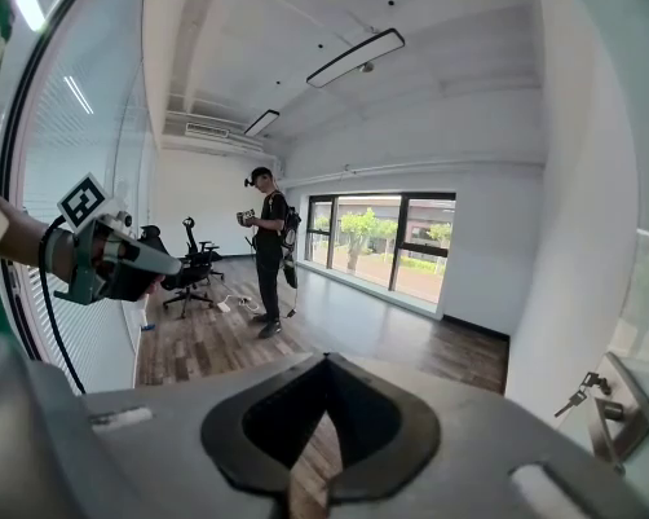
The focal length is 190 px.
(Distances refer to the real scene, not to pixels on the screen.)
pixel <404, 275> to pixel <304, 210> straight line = 2.81 m
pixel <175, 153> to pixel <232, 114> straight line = 1.62 m
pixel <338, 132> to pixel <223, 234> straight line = 3.59 m
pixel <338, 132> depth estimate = 3.58 m
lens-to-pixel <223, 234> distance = 4.59 m
